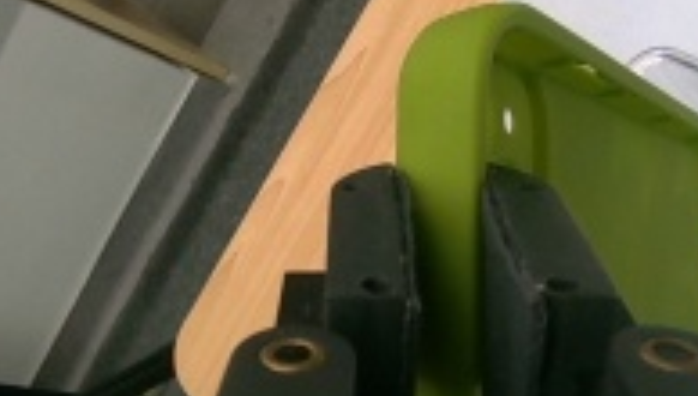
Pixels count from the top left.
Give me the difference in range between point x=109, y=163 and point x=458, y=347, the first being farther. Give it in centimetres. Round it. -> about 136 cm
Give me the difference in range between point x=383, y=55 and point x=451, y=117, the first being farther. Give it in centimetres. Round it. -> about 32 cm
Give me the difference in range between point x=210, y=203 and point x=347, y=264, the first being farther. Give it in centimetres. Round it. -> about 138 cm
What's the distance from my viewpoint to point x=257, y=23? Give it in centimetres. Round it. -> about 150 cm
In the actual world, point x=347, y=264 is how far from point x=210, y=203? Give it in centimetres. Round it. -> about 140 cm
